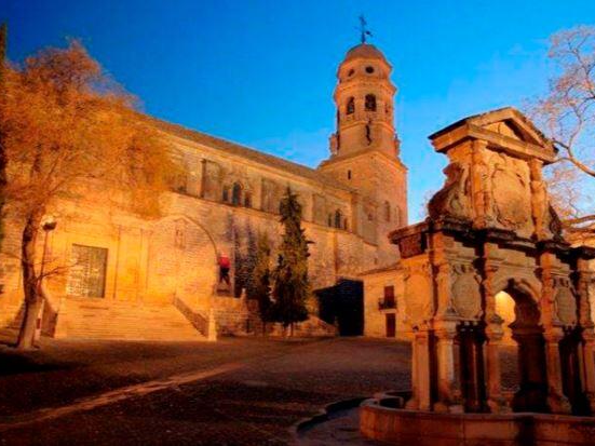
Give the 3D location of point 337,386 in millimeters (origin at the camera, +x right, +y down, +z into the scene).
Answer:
(1016, 4147, 13476)

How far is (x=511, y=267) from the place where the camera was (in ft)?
30.2

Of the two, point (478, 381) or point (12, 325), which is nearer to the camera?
point (478, 381)

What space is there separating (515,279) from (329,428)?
161 inches

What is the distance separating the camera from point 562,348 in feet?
31.3

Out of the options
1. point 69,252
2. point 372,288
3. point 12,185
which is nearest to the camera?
point 12,185

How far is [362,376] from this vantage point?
50.4 feet

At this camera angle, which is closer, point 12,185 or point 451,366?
point 451,366

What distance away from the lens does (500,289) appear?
8.87 m

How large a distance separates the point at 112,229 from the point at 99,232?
73cm

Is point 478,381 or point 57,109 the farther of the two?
point 57,109

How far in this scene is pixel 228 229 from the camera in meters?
36.6

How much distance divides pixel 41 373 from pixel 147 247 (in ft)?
58.6

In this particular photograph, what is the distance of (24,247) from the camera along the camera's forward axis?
17400mm

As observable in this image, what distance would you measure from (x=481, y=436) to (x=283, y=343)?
61.6ft

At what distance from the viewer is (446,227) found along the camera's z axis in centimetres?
828

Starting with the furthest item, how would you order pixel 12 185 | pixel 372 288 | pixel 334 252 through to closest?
pixel 334 252, pixel 372 288, pixel 12 185

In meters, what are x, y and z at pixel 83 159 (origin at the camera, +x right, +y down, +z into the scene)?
(-7.28, -2.17, 18.05)

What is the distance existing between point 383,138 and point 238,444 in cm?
4388

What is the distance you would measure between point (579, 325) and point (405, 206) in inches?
1745

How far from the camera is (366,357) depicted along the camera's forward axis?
20076 millimetres

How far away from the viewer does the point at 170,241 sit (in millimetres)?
32602

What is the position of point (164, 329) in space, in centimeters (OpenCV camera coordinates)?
(-610, 491, 2435)
